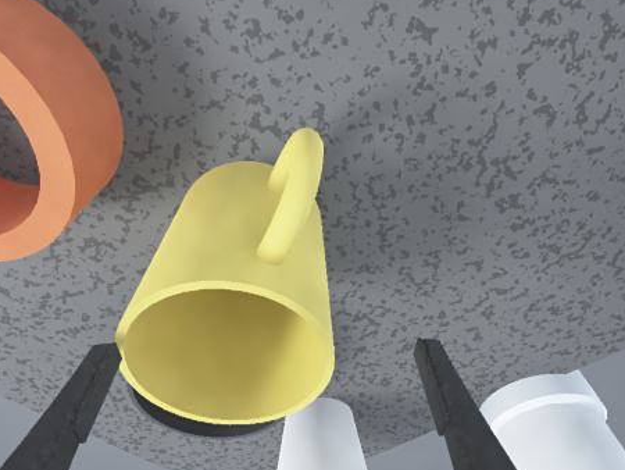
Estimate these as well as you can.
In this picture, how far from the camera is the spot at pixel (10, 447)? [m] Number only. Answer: 1.516
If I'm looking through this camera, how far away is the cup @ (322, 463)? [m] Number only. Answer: 0.249
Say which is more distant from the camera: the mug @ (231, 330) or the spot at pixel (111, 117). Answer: mug @ (231, 330)
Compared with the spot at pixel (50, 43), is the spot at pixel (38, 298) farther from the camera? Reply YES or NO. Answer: YES.
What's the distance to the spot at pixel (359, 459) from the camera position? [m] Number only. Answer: 0.264
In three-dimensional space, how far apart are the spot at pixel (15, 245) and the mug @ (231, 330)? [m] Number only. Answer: 0.099
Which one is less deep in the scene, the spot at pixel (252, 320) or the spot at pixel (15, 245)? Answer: spot at pixel (15, 245)
